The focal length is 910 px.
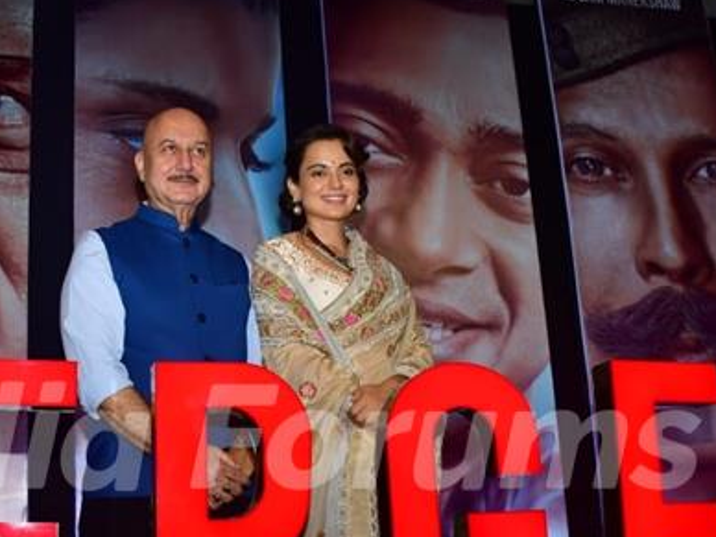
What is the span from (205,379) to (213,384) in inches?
0.9

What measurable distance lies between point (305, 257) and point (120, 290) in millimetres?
588

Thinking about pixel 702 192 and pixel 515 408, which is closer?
pixel 515 408

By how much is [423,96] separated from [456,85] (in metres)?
0.14

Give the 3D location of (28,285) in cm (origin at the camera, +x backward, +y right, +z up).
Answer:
(-293, -109, -5)

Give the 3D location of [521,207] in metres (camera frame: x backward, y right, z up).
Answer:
(-3.38, 0.58, 0.22)

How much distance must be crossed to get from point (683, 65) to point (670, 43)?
0.11 meters

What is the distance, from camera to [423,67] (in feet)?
11.3

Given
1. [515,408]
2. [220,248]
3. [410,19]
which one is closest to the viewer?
[515,408]

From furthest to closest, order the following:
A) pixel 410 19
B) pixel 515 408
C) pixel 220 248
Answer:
pixel 410 19, pixel 220 248, pixel 515 408

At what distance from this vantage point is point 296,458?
7.15ft

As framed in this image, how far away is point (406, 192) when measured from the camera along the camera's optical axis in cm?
327

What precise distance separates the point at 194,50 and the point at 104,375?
127 centimetres

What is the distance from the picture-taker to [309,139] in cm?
304

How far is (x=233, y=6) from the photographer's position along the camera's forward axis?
3297 millimetres

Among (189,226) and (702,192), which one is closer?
(189,226)

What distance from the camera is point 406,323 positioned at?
291 cm

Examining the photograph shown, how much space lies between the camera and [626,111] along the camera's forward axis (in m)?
3.65

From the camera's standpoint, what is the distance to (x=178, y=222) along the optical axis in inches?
113

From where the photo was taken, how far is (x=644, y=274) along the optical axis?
11.4 feet

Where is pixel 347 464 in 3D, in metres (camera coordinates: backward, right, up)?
(-2.67, -0.03, -0.57)

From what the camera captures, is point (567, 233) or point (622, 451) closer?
point (622, 451)

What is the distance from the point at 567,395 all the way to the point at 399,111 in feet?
3.93
